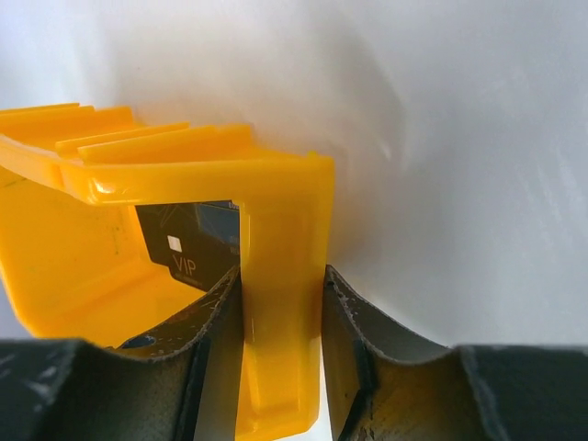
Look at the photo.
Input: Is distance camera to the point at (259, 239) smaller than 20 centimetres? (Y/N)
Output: Y
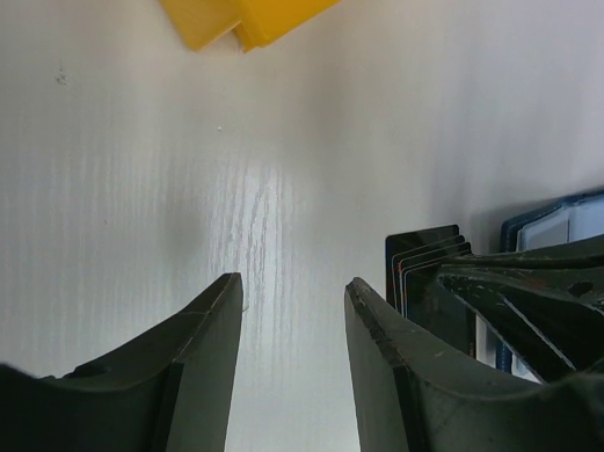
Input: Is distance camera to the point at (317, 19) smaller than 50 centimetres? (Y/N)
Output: Y
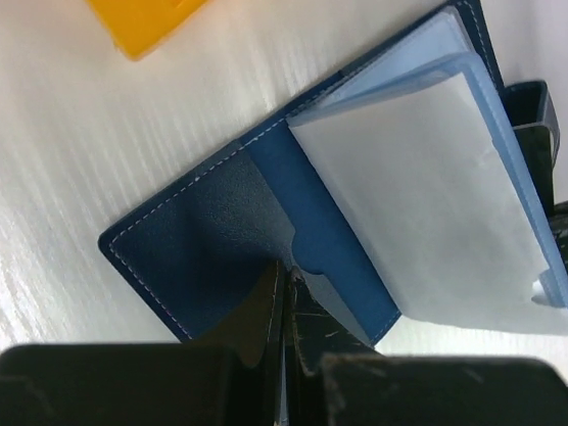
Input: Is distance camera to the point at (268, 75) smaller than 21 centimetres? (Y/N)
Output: Y
